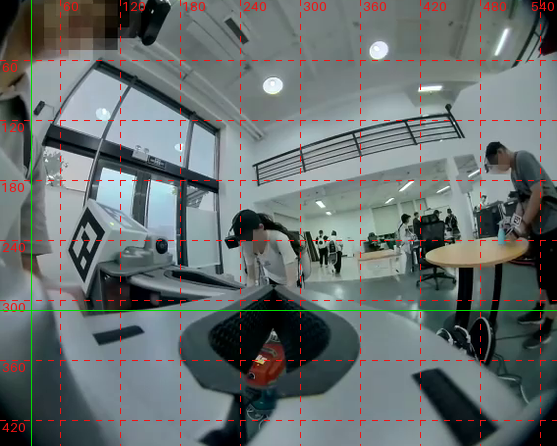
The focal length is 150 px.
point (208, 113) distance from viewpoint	3.25 m
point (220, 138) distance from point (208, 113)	0.83 m
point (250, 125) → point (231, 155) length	1.44 m
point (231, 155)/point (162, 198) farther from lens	Point (231, 155)
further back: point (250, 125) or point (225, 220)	Point (250, 125)
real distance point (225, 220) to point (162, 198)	1.56 m
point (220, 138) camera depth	3.92 m
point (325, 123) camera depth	3.90 m
